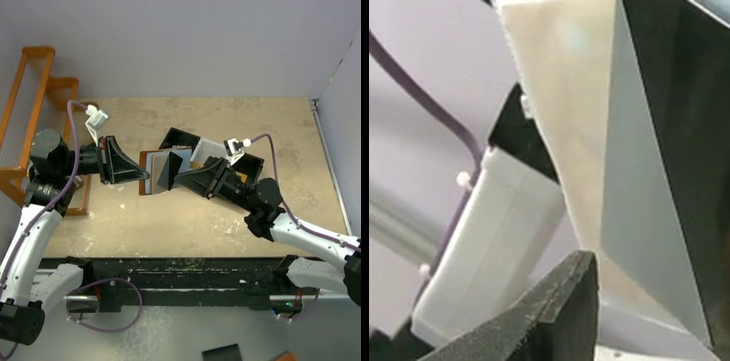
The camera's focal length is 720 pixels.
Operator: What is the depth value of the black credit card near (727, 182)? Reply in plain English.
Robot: The range from the camera to the black credit card near (727, 182) is 135 millimeters.
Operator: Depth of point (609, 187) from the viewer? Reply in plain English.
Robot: The z-distance from the camera to point (609, 187) is 157 millimeters.
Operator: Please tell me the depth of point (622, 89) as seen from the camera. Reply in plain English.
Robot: Looking through the camera, point (622, 89) is about 142 millimeters away.
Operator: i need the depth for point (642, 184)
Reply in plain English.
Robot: The z-distance from the camera to point (642, 184) is 150 millimeters.
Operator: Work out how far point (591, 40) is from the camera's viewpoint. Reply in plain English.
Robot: In camera coordinates, point (591, 40) has a depth of 141 millimeters.
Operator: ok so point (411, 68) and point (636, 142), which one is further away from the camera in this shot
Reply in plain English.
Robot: Of the two, point (411, 68) and point (636, 142), the farther is point (411, 68).
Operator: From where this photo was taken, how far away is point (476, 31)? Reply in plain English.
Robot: The depth of point (476, 31) is 738 millimeters.
